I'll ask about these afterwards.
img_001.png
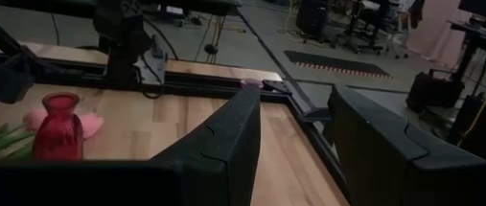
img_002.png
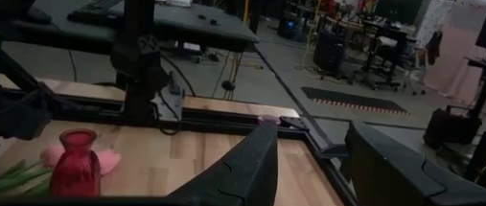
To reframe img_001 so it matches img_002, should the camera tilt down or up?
up
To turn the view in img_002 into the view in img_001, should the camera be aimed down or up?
down
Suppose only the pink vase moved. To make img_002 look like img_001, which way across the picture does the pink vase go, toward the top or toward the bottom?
toward the top
